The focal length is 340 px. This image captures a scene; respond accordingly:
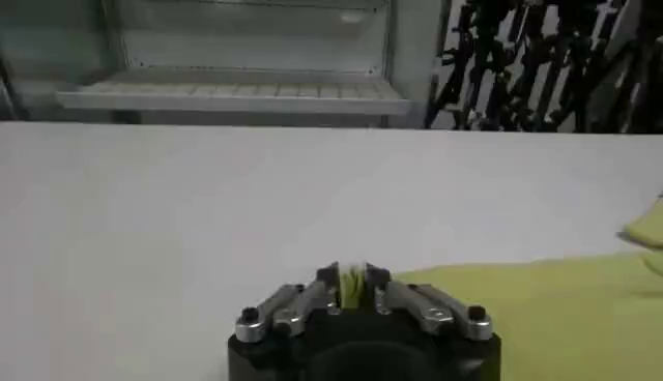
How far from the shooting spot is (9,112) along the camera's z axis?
778 mm

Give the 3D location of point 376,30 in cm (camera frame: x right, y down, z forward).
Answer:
(13.3, -49.5, 102.5)

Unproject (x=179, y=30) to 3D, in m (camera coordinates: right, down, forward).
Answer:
(-0.465, -0.500, 1.032)

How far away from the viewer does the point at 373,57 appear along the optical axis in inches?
41.13

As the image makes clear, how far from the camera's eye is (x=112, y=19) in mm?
1056

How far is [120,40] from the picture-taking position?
1060 mm

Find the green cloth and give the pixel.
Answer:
[350, 286]

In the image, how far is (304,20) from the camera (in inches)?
39.56

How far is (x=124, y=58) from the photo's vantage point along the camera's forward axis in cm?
102.3

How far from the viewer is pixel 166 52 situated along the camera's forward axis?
3.386ft

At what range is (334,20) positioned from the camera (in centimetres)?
100.9
